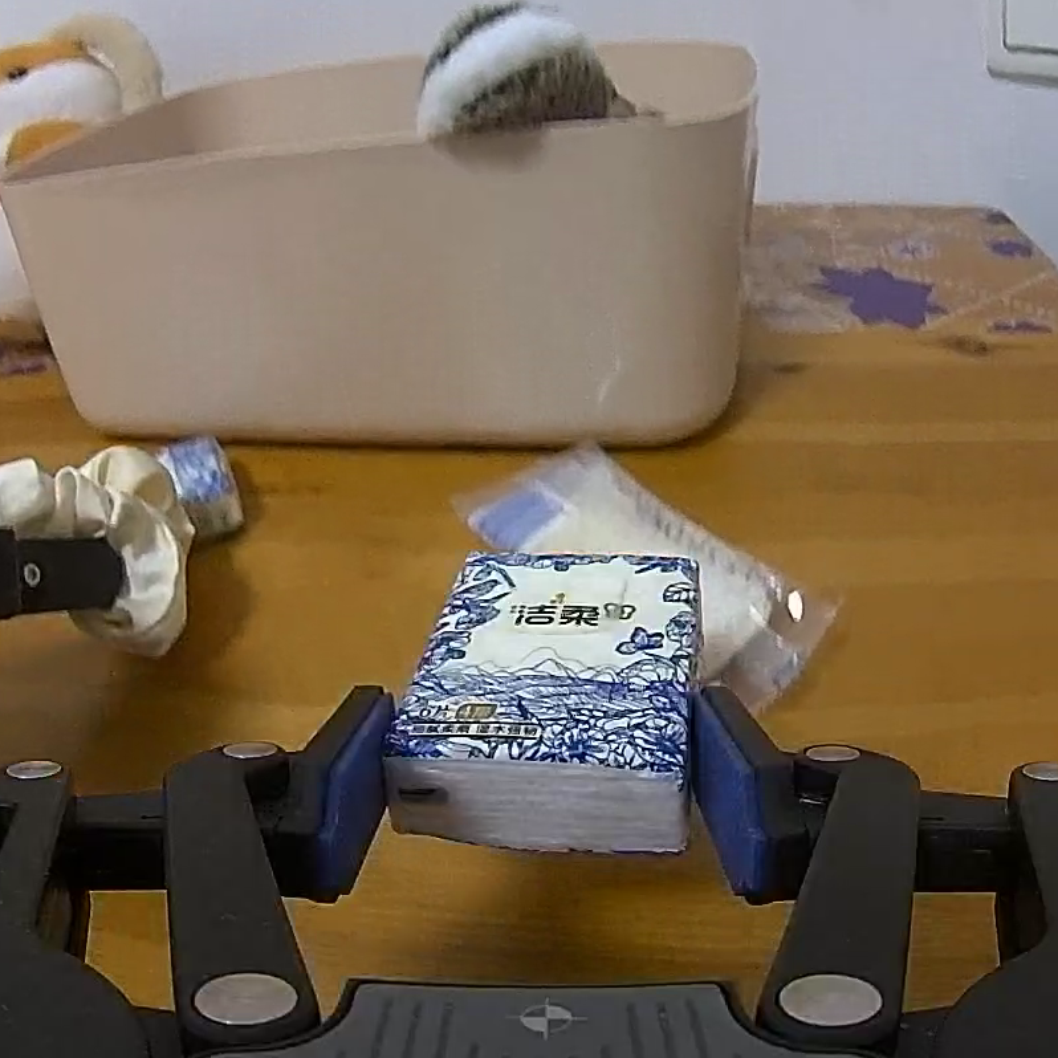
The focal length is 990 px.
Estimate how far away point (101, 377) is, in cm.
37.0
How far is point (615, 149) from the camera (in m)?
0.278
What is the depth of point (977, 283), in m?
0.469
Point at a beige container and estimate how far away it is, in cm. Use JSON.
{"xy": [379, 293], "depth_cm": 31.9}
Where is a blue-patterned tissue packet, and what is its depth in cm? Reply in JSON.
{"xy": [558, 700], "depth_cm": 13.5}
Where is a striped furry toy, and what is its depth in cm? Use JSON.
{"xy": [505, 74], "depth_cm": 26.0}
